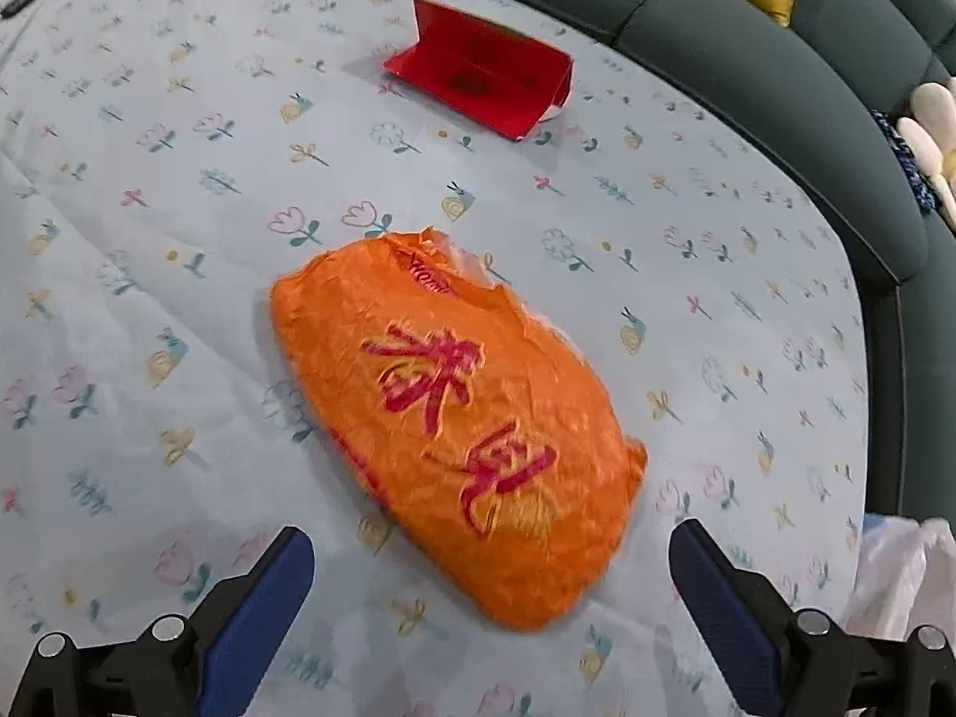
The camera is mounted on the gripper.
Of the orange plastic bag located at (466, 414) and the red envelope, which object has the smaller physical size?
red envelope

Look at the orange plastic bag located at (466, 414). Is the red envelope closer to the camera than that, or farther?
farther

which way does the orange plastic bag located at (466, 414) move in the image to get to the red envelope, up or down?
up

